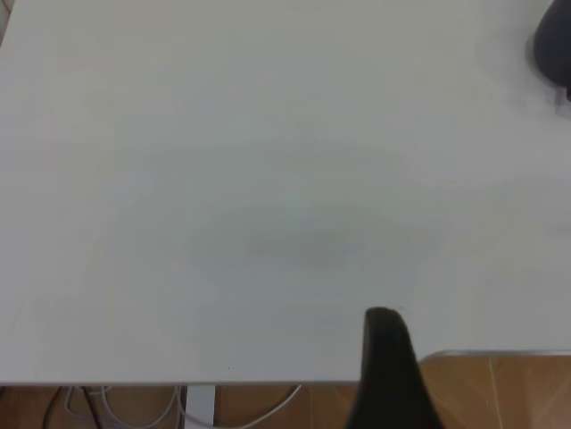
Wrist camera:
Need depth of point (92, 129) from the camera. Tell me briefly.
It's about 55.6cm away.
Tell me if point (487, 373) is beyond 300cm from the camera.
No
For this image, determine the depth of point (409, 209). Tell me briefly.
51.7cm from the camera.
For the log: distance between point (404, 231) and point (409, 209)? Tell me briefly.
Estimated: 2.4cm.
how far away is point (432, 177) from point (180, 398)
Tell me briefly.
Estimated: 94.3cm.
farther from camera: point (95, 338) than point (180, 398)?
No
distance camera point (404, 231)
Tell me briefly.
Close to 50.7cm.
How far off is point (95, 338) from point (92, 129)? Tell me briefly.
I'd say 21.4cm.
